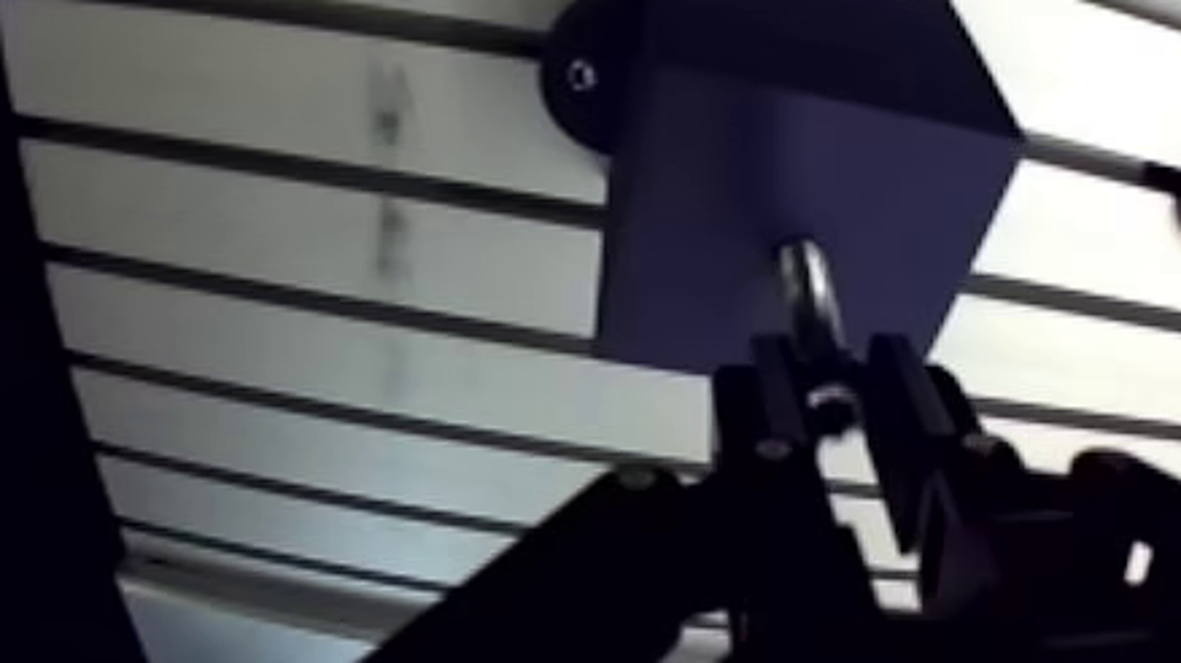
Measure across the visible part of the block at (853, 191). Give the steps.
Real span ≈ 7.8 cm
Opposite edges: (612, 139), (991, 221)
Span in pixels = √((991 − 612)² + (221 − 139)²) = 388 px
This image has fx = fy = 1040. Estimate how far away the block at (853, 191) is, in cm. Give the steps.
Distance from the camera = focal length × real span ÷ span in pixels = 1040 × 7.8 ÷ 388 = 20.9 cm
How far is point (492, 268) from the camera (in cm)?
30.5
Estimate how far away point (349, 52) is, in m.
0.261
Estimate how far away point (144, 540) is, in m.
0.406
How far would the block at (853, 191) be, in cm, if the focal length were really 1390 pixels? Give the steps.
Distance from the camera = focal length × real span ÷ span in pixels = 1390 × 7.8 ÷ 388 = 27.9 cm
